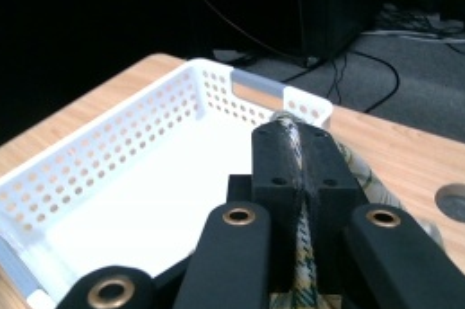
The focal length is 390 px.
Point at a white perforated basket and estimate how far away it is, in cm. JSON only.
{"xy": [106, 203], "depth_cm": 43.3}
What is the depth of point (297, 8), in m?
1.48
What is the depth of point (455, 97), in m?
1.46
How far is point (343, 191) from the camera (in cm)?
7.6
